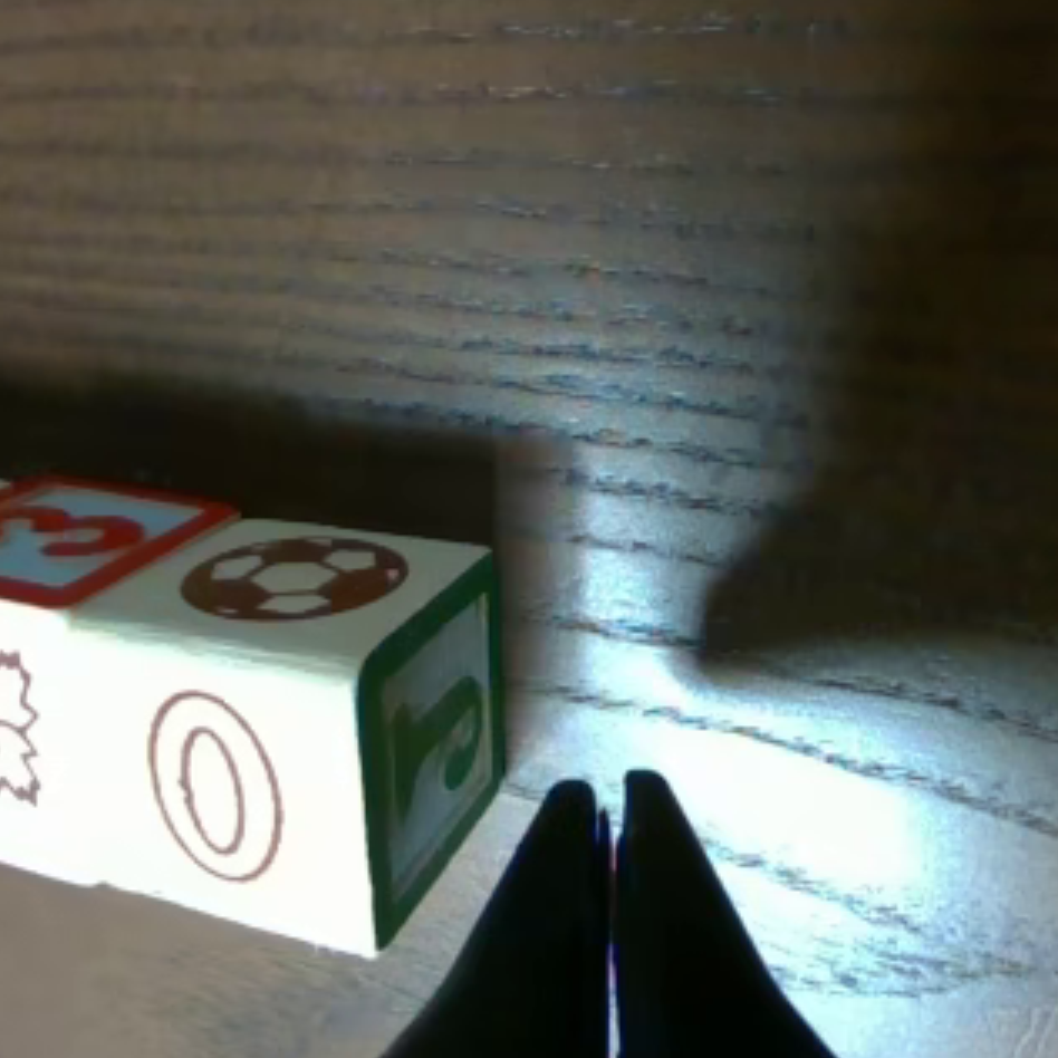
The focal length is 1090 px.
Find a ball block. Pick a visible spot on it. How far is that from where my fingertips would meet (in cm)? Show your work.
Where the fingertips would meet: at (587, 869), depth ~ 9.5 cm
Ball block: at (282, 704), depth ~ 8.9 cm
Forward = object depth - fingertip depth = 8.9 - 9.5 = -0.6 cm
Right of the fingertips ~ -2.5 cm
Down from the fingertips ~ -1.6 cm
Straight-line distance = sqrt(forward**2 + right**2 + down**2) = sqrt((-0.6)**2 + (-2.5)**2 + (-1.6)**2) = 3.0 cm
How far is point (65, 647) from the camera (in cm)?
9.6
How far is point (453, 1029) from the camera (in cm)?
5.7
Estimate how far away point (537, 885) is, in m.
0.07
